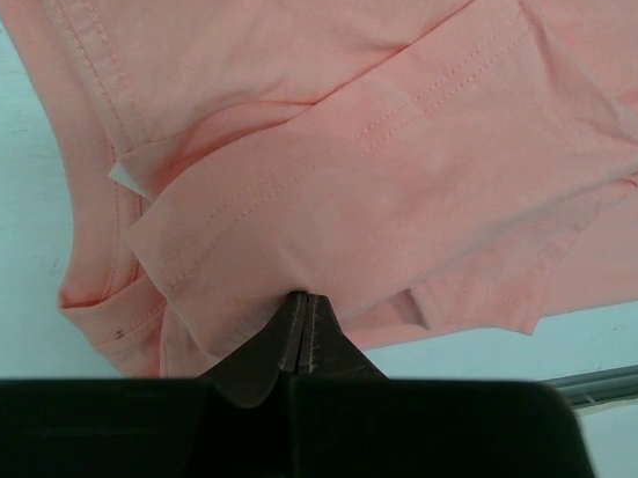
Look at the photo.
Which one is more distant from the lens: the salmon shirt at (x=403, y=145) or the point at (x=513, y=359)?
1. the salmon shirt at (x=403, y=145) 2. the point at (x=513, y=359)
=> 2. the point at (x=513, y=359)
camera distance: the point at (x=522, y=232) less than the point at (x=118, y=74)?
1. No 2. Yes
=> 1. No
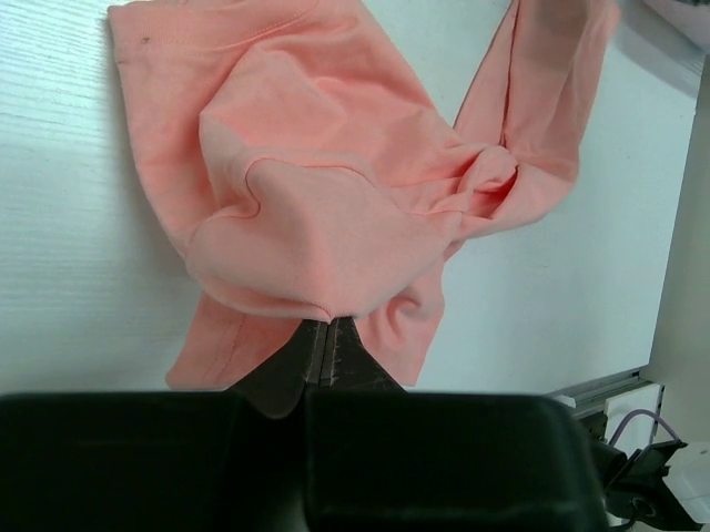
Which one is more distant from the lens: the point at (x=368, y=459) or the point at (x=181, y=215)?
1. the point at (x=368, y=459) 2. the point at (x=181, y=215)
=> 2. the point at (x=181, y=215)
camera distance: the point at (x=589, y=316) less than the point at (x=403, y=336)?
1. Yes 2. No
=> 2. No
